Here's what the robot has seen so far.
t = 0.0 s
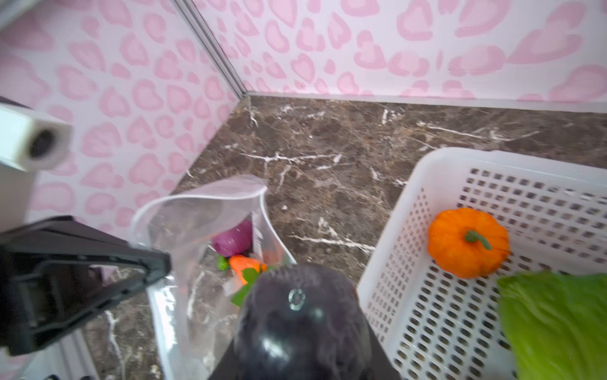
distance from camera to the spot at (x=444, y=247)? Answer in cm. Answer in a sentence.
Its depth is about 24.2 cm.
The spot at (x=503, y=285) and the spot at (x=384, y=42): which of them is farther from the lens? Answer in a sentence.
The spot at (x=384, y=42) is farther.
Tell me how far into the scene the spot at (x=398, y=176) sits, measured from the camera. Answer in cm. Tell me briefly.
36.8 cm, roughly.
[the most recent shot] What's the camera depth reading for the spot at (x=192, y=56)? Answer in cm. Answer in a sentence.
It's about 61.9 cm away.
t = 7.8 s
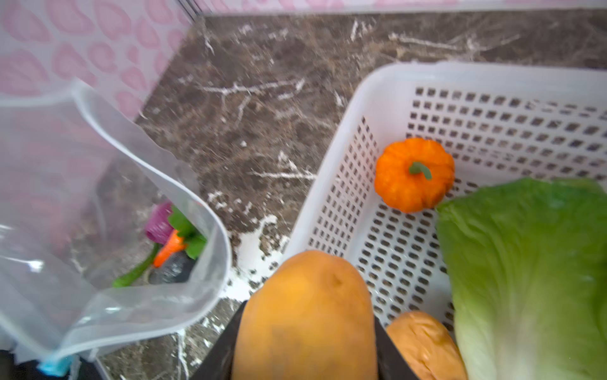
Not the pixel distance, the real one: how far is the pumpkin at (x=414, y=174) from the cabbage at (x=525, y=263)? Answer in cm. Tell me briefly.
approx 10.3 cm
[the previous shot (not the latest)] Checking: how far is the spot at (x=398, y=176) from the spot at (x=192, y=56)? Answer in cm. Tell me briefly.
Just about 64.5 cm.
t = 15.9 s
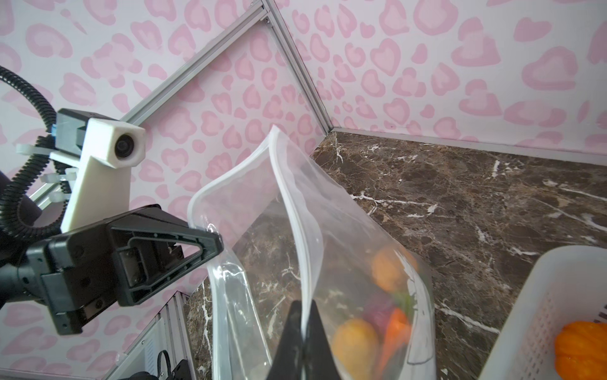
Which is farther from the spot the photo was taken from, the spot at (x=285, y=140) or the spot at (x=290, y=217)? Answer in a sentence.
The spot at (x=285, y=140) is the more distant one.
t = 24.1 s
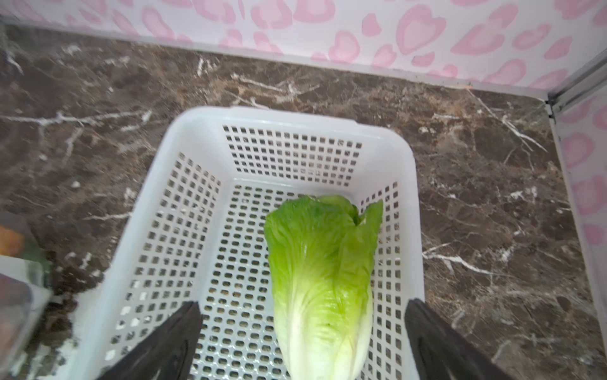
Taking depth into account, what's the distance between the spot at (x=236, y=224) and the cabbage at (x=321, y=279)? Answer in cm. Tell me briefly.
Approximately 15.9 cm.
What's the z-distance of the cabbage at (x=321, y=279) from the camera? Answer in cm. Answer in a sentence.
I'd say 18.6 cm.
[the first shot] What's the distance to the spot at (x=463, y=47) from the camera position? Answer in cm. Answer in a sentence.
It's 35.3 cm away.
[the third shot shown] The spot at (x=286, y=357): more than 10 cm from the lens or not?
no
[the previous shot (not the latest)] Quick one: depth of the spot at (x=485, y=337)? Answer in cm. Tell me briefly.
About 27.3 cm from the camera.
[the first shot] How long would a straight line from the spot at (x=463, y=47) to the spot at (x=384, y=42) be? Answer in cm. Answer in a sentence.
They're about 12.9 cm apart.
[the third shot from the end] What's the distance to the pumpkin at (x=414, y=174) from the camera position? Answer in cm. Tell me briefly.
Maybe 21.6 cm.
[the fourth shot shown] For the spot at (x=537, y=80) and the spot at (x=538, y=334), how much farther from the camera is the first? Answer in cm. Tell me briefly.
12.8 cm, approximately.
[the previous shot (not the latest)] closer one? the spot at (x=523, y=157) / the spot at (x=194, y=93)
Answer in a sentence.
The spot at (x=523, y=157) sits closer.
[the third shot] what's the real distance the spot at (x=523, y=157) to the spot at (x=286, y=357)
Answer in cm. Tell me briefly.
51.8 cm or so.
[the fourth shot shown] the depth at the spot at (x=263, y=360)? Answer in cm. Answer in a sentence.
I'd estimate 25.1 cm.
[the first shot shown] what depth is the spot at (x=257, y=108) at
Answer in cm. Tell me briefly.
Roughly 64.1 cm.
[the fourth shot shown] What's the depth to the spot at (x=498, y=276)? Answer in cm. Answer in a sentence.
The camera is 27.8 cm from the spot at (x=498, y=276).
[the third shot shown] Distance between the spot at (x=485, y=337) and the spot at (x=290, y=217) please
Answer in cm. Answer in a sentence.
It's about 35.3 cm.
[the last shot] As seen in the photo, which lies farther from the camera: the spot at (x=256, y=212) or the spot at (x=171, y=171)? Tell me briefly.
Looks like the spot at (x=256, y=212).
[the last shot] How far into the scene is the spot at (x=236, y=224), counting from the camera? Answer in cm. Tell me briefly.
Roughly 29.9 cm from the viewpoint.
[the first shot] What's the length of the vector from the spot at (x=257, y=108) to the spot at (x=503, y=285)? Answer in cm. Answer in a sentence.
I get 62.9 cm.
